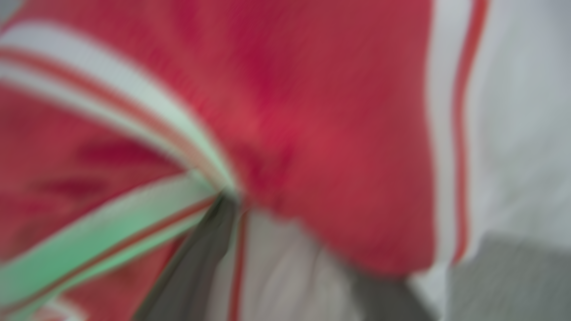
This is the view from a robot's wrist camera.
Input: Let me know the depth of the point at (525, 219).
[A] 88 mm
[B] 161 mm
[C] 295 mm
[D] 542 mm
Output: A
